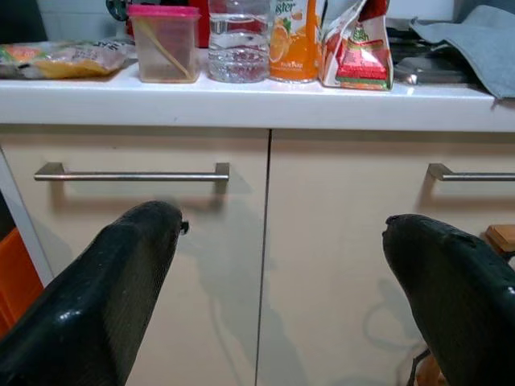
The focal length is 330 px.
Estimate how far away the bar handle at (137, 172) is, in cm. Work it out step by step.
Real span ≈ 19.7 cm
Opposite edges: (35, 172), (228, 172)
Span in pixels = 228 − 35 = 193 px
Distance = focal length × real span ÷ span in pixels = 330 × 19.7 ÷ 193 = 33.7 cm
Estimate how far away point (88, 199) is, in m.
0.368
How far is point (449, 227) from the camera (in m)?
0.081
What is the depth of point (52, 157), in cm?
34.3
